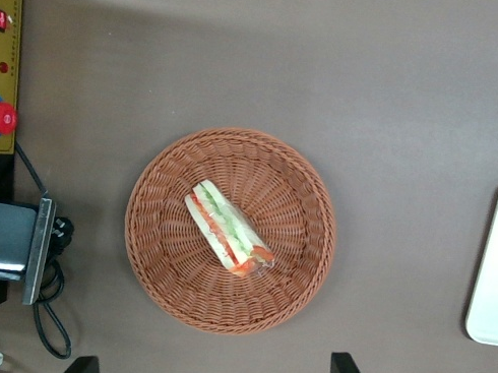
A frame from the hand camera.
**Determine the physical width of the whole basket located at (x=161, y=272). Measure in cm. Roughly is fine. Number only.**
29

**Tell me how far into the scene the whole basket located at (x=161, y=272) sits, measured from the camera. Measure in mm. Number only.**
585

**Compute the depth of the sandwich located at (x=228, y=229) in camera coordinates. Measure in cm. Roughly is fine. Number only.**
50

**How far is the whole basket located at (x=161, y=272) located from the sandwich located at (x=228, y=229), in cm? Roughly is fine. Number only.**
16

